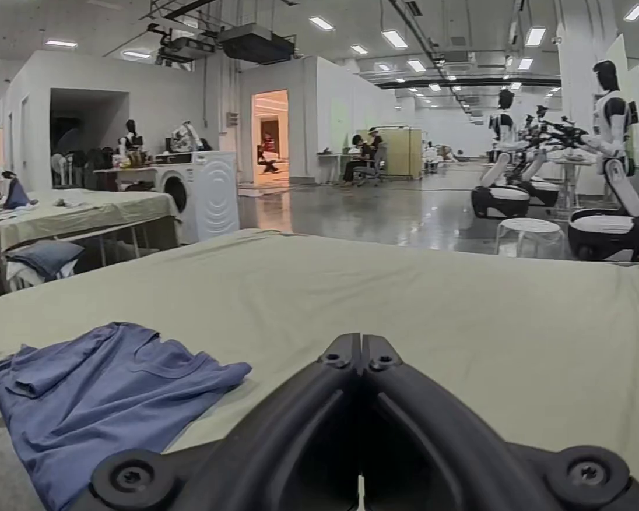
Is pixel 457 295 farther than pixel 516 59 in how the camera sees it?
No

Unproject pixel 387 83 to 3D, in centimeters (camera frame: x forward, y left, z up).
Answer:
(771.9, -172.6, 446.6)

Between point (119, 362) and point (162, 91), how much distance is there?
8.08m

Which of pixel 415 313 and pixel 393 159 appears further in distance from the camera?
pixel 393 159

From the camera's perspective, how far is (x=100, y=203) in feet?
5.58

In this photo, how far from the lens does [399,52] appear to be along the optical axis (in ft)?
23.78

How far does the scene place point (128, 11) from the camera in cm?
640.2

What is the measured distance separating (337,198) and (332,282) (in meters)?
5.14

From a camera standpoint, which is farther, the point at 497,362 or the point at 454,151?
the point at 454,151

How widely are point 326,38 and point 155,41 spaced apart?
4532mm

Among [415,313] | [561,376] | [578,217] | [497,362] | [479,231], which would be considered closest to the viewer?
[561,376]

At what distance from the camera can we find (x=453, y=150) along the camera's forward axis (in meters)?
7.23

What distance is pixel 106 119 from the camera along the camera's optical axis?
6.34m

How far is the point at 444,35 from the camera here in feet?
23.51

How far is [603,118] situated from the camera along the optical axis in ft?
5.49

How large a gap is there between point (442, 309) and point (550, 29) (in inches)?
303.76

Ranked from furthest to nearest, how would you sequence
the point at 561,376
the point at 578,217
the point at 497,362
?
the point at 578,217 → the point at 497,362 → the point at 561,376

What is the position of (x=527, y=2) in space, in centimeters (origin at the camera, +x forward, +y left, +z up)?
(474.0, -447.4, 539.0)

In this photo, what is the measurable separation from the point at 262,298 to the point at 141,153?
304.6 cm

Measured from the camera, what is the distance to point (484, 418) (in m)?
0.37

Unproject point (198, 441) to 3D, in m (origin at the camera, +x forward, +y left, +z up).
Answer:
(0.362, 0.153, -0.234)

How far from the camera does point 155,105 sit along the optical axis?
21.594 feet

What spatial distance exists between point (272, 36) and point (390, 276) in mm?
7243
